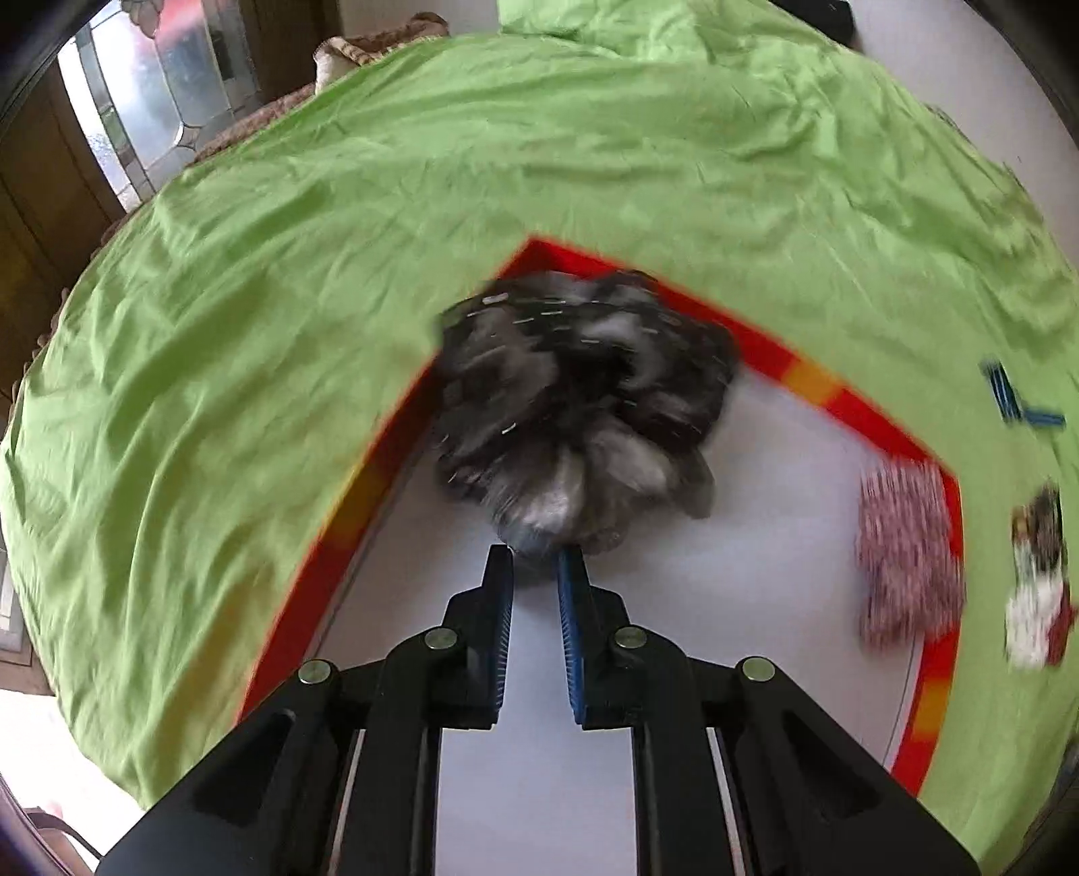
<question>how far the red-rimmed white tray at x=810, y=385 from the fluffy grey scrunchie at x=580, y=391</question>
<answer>121 mm</answer>
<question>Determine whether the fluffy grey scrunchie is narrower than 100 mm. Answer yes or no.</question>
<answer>yes</answer>
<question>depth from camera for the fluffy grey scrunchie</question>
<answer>106 mm</answer>
